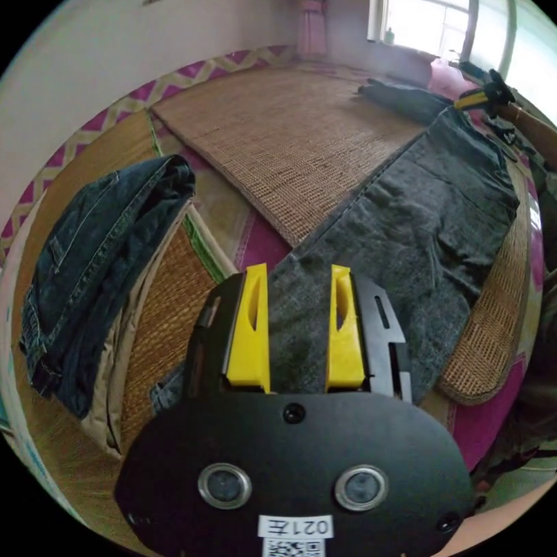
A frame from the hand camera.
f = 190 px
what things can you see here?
there are jeans, folded pants, woven mats, a patterned cloth, a window and black grippers with yellow jaws.
Distance of the woven mat at column 291, row 133 from the lens in millimeters? Return JSON.
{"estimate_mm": 365}
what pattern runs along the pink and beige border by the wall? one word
zigzag
How far from the camera would you say the point at column 253, row 209 is in millimeters? Return JSON.
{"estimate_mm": 280}
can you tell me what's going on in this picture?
a black gripper with yellow jaws is over a pair of dark jeans spread out on a woven mat, with another gripper at the far end and folded pants off to the left.
From the camera's point of view, is the gray jeans at column 408, row 231 or the point at column 410, row 416 farther away? Return JSON.
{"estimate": "gray jeans at column 408, row 231"}
